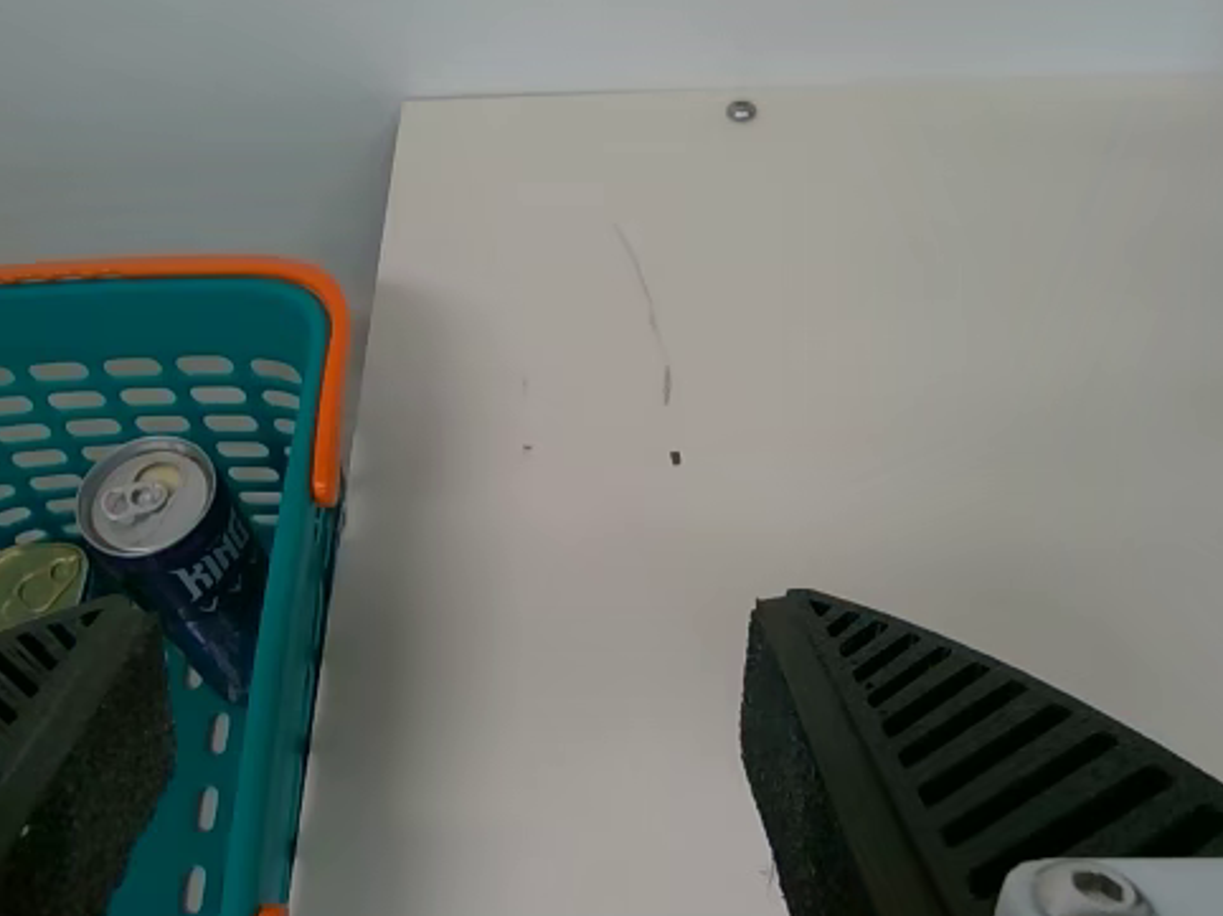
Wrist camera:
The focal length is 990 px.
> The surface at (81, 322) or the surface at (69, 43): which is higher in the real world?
The surface at (69, 43) is higher.
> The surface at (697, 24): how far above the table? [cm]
It's 3.3 centimeters up.
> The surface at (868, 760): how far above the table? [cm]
It's 23.3 centimeters up.
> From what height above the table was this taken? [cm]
The camera is at 32.4 centimeters.
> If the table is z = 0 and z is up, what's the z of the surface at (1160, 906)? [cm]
Its height is 25.2 centimeters.
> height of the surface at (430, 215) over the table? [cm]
It's 0.0 centimeters up.
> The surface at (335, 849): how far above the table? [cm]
It's 0.0 centimeters up.
